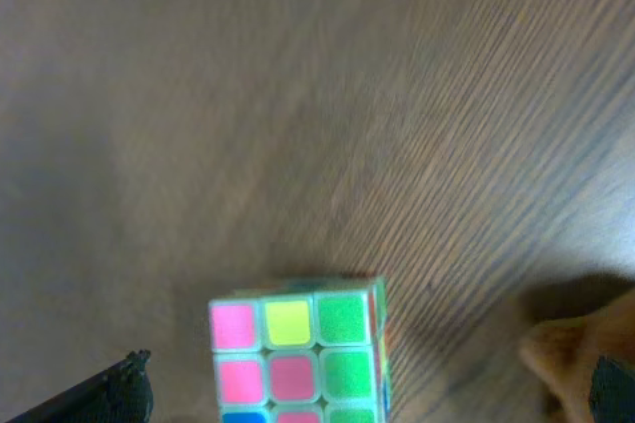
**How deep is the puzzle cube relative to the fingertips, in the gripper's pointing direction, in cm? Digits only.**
4.6

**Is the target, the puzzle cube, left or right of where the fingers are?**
left

